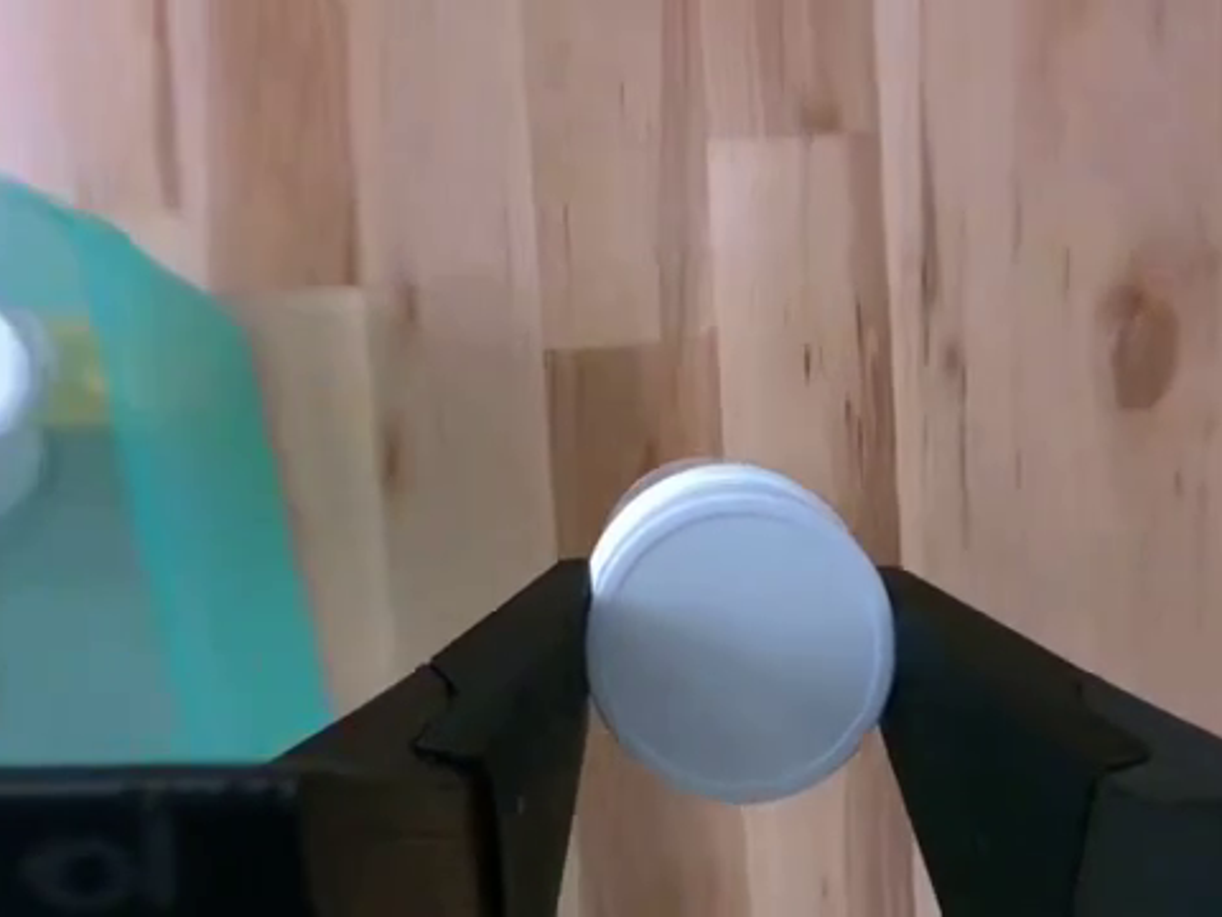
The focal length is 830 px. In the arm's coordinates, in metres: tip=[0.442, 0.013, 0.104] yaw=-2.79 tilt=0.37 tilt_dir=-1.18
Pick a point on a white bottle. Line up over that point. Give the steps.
White bottle: at (742, 648)
Spot straight below the gripper: (741, 610)
Error right in the image: about -0.002 m
Error up in the image: about -0.002 m
Image right, in the arm's axes = (cos(yaw), sin(yaw)) = (cos(-2.79), sin(-2.79)) = (-0.939, -0.344)
Image up, in the arm's axes = (-sin(yaw), cos(yaw)) = (0.344, -0.939)
Move = error right * image right + error up * image up = -0.002 * (-0.939, -0.344) + (-0.002) * (0.344, -0.939) = (0.001, 0.003) m
Goal = tip + move = (0.442, 0.013) + (0.001, 0.003) = (0.443, 0.016) m
Length of the move = sqrt(0.001^2 + 0.003^2) = 0.003 m
Lined up before moving (within 0.02 m)? 0.003 < 0.02, so yes
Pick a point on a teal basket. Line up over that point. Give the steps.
Teal basket: at (80, 632)
Spot straight below the gripper: (741, 610)
Error right in the image: about -0.164 m
Error up in the image: about -0.021 m
Image right, in the arm's axes = (cos(yaw), sin(yaw)) = (cos(-2.79), sin(-2.79)) = (-0.939, -0.344)
Image up, in the arm's axes = (-sin(yaw), cos(yaw)) = (0.344, -0.939)
Move = error right * image right + error up * image up = -0.164 * (-0.939, -0.344) + (-0.021) * (0.344, -0.939) = (0.147, 0.076) m
Goal = tip + move = (0.442, 0.013) + (0.147, 0.076) = (0.589, 0.089) m
Length of the move = sqrt(0.147^2 + 0.076^2) = 0.165 m
Lined up before moving (within 0.02 m)? 0.165 >= 0.02, so no
